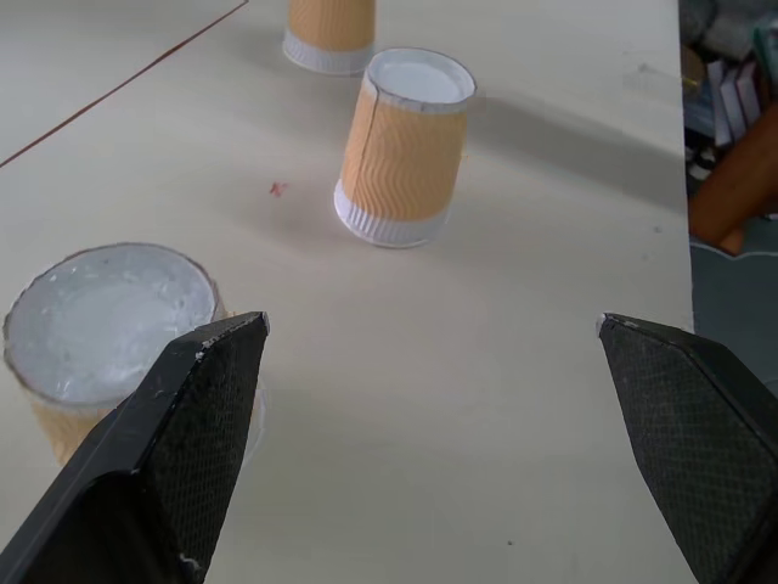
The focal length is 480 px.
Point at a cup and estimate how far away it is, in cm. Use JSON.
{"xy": [409, 128], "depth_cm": 22.3}
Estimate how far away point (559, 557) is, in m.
0.194
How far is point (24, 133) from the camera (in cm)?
27.7
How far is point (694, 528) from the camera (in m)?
0.070
